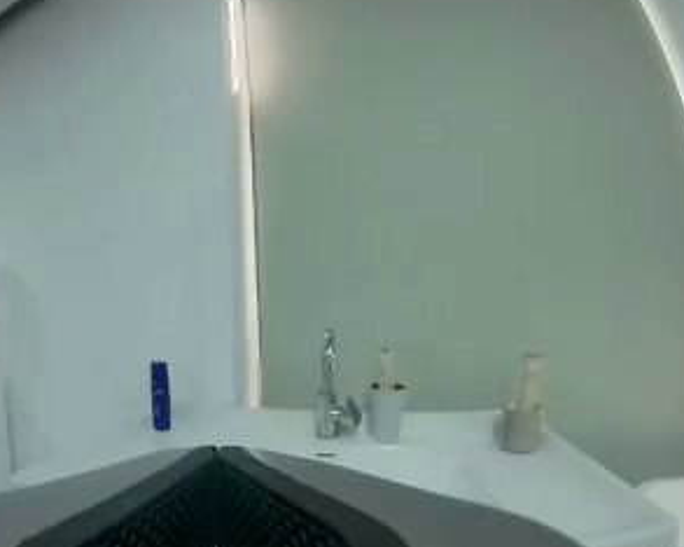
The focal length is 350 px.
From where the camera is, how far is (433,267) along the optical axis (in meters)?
0.960

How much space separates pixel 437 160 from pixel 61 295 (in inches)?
49.22

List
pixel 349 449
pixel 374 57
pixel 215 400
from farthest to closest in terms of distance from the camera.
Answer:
1. pixel 374 57
2. pixel 215 400
3. pixel 349 449

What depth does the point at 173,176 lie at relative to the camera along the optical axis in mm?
912

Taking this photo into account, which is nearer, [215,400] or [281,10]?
[215,400]

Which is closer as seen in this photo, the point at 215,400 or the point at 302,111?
the point at 215,400

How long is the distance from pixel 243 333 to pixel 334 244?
1.161 feet

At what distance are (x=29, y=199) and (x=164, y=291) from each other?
0.750 m

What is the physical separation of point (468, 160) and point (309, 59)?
56.9cm

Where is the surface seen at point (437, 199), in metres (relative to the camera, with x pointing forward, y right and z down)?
(0.968, 0.260, -0.194)

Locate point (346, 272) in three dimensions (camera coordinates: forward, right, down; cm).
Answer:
(97.8, 1.4, -0.3)

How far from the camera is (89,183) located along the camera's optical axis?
93.9 cm

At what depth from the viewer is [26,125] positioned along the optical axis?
39.13 inches

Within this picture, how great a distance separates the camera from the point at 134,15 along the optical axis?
974 millimetres

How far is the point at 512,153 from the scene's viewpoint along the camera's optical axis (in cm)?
95.8

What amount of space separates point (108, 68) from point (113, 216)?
589 millimetres

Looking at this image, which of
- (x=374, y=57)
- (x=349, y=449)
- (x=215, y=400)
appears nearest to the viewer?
(x=349, y=449)

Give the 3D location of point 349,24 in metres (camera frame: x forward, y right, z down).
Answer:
(1.022, 0.066, -0.793)

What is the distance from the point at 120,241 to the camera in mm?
913

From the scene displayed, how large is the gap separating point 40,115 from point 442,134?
1475 mm

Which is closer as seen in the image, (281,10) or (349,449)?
(349,449)

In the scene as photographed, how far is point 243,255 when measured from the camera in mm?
965

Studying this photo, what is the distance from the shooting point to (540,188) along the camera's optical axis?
94.5cm
